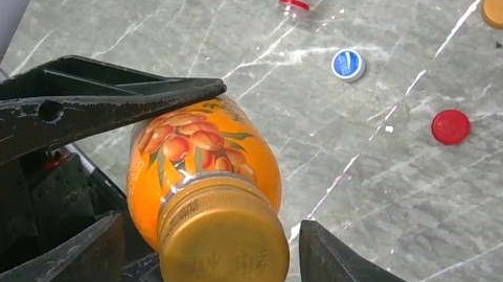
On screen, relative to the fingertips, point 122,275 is lower.
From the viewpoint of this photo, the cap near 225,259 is 13.6 cm away.
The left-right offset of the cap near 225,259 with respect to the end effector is 0.5 cm to the right.
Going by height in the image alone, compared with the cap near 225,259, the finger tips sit higher.
